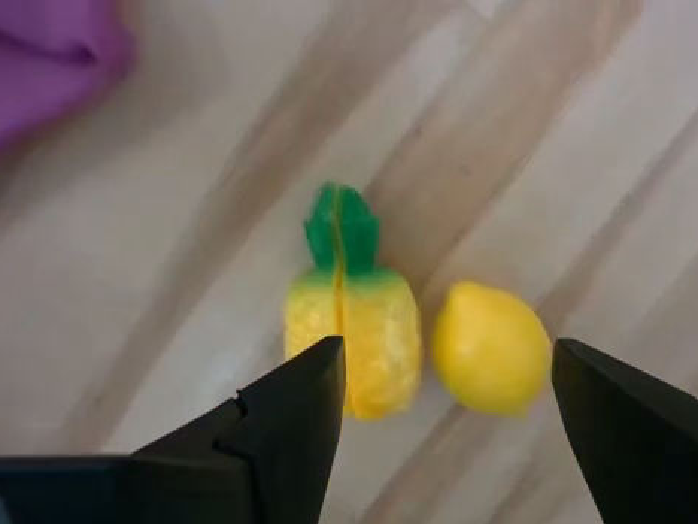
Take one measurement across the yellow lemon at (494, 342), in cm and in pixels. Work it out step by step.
Real size: about 5.3 cm
Edges: (476, 409), (508, 292)
Apparent size = sqrt((508 - 476)^2 + (409 - 292)^2) = 121 px
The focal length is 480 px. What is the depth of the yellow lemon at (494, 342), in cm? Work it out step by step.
Distance from the camera = focal length * real size / apparent size = 480 * 5.3 / 121 = 21.0 cm
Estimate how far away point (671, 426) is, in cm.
6.6
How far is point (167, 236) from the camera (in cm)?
21.5
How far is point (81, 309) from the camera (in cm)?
21.6
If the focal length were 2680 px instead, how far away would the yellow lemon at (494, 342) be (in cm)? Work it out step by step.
Distance from the camera = focal length * real size / apparent size = 2680 * 5.3 / 121 = 117.4 cm
